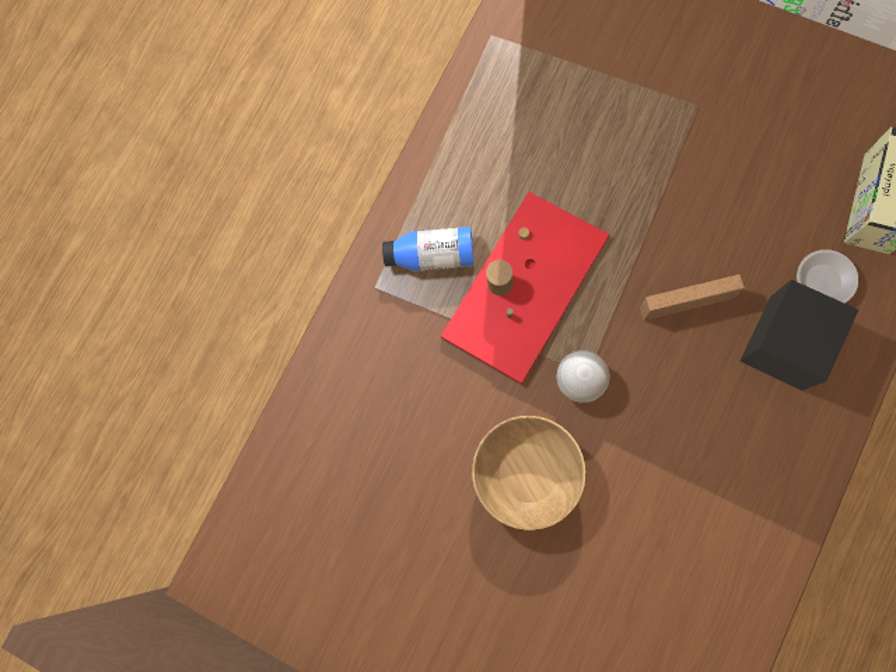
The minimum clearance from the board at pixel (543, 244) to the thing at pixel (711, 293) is 0.073 m.
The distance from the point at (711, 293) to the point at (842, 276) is 0.168 m.
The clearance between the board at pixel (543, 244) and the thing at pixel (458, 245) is 0.010 m.
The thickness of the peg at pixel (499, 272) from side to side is 0.030 m.
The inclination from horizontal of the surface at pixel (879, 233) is 90°.
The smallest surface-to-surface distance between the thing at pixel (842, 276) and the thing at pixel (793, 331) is 0.009 m.
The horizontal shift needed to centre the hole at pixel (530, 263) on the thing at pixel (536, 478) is 0.246 m.
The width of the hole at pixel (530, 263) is 0.013 m.
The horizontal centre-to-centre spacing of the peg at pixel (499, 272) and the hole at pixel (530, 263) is 0.043 m.
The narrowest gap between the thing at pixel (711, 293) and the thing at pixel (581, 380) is 0.073 m.
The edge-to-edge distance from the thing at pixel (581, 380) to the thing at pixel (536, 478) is 0.034 m.
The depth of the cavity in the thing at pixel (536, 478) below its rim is 0.043 m.
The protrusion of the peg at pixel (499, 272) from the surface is 0.047 m.
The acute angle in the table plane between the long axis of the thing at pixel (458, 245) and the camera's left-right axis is 4°.
